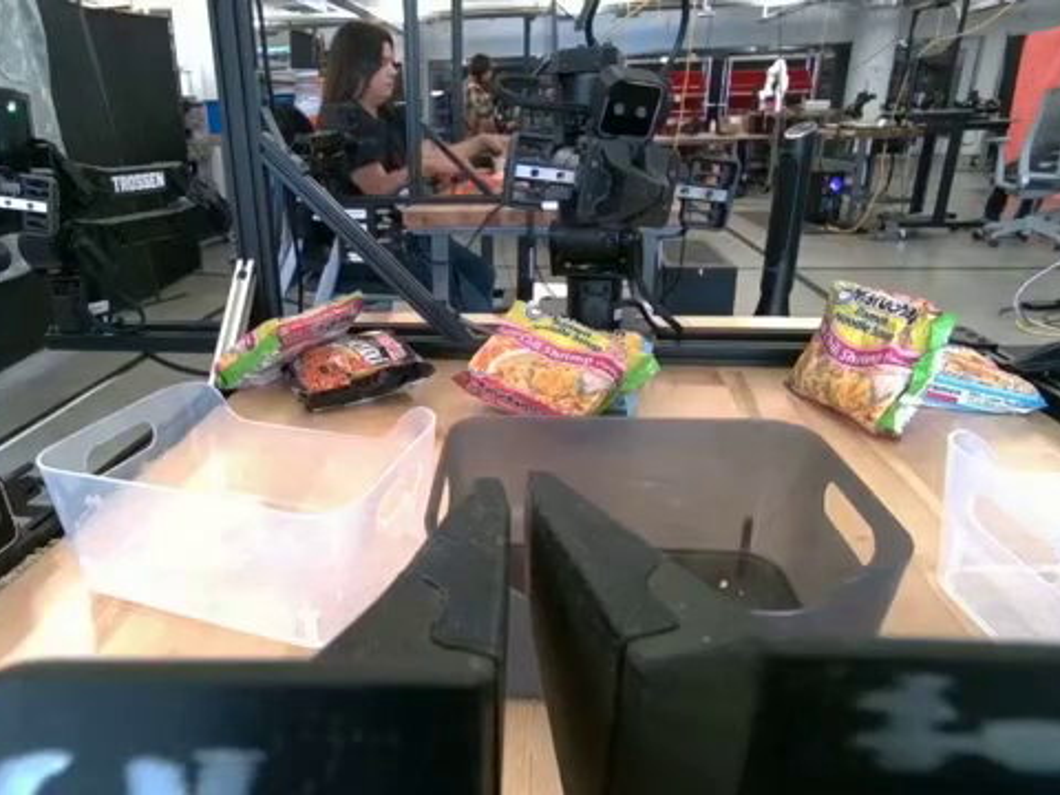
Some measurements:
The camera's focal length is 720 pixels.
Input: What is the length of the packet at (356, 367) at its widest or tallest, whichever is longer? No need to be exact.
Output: 11 cm
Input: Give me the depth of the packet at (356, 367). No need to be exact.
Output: 65 cm
